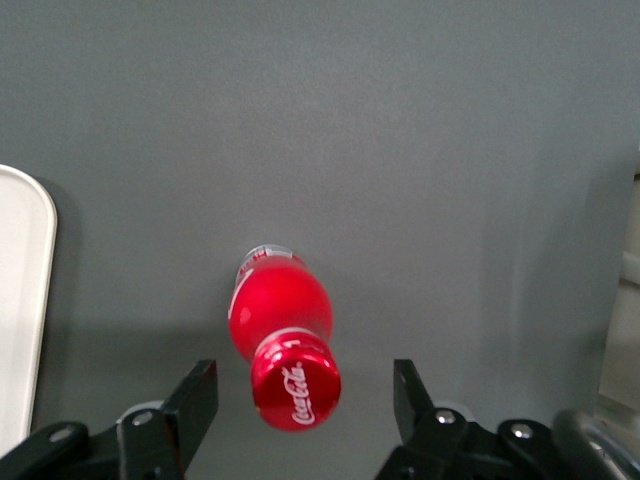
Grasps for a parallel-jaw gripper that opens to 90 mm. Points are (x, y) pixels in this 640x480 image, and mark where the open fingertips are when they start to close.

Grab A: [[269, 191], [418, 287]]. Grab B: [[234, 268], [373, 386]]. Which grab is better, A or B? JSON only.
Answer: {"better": "B", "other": "misses"}

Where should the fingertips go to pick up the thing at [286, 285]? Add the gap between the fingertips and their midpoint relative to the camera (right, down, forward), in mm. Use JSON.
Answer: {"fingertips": [[214, 359], [346, 313]], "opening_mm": 49, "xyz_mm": [-15, 34, 138]}

